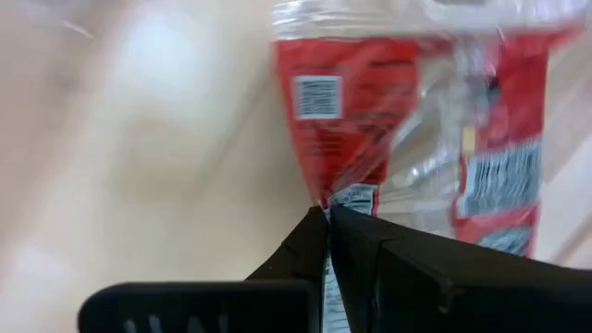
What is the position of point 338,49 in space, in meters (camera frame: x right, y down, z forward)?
(0.015, -0.046, 0.115)

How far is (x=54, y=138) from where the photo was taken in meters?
0.123

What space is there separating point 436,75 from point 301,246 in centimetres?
9.7

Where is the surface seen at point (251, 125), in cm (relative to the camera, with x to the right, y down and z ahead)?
(-2.2, -2.0, 13.8)

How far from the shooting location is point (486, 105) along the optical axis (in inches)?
5.26

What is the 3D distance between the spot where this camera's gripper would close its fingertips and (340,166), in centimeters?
2.7

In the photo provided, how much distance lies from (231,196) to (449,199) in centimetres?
10.4

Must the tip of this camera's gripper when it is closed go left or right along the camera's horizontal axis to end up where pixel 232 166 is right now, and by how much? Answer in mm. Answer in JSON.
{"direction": "left", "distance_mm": 41}

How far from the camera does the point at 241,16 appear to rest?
0.127 m

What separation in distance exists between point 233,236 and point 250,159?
0.039 m

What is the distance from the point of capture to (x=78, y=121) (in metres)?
0.123

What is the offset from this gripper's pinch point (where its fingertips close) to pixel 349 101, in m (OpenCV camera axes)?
(0.010, -0.046, 0.010)

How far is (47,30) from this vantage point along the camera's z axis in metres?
0.114

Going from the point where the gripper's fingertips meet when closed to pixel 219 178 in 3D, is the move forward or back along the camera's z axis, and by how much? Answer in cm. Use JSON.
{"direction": "forward", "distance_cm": 3.1}

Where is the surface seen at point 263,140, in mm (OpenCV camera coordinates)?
(-17, -14, 140)

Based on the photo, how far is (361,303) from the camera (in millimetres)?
69

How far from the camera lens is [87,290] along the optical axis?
0.139 metres

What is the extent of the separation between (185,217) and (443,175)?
0.404 feet

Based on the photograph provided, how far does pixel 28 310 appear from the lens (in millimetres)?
136

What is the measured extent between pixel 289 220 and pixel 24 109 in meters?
0.121

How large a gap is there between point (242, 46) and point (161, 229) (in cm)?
9.2

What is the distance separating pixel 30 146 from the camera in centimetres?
12.2
